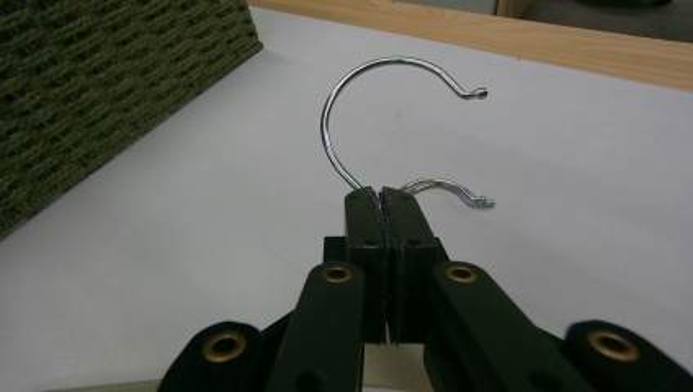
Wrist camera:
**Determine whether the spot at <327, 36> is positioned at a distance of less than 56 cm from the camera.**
Yes.

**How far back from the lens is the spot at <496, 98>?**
24.4 cm.

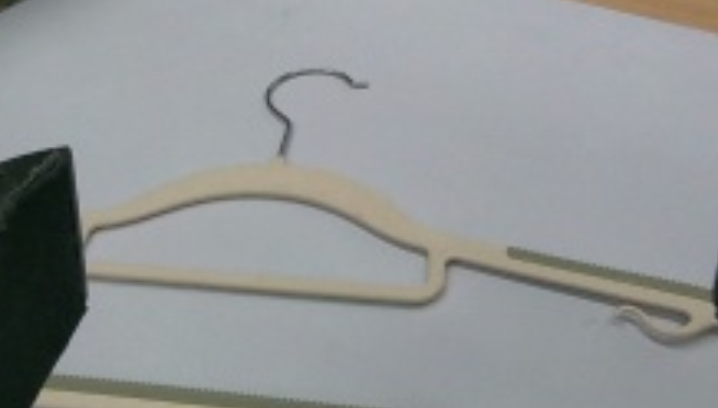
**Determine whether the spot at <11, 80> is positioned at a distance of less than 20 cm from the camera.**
No.

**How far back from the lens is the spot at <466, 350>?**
27.0 cm.

